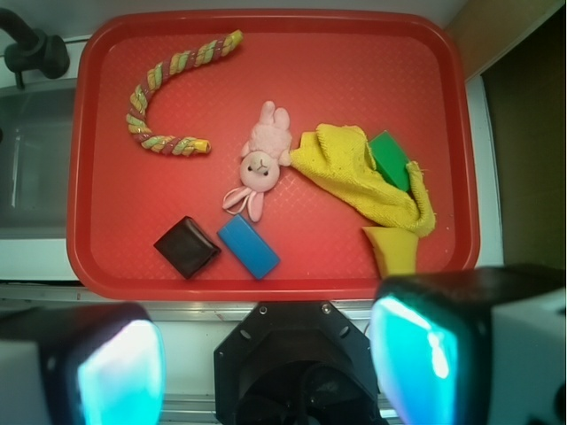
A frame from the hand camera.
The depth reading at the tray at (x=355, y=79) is 30.7 centimetres.
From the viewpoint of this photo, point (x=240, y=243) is 27.5 centimetres away.
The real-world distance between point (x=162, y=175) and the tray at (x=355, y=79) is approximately 22.7 centimetres.
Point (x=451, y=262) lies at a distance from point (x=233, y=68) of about 30.4 centimetres.
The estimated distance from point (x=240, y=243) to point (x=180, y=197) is 7.8 centimetres.
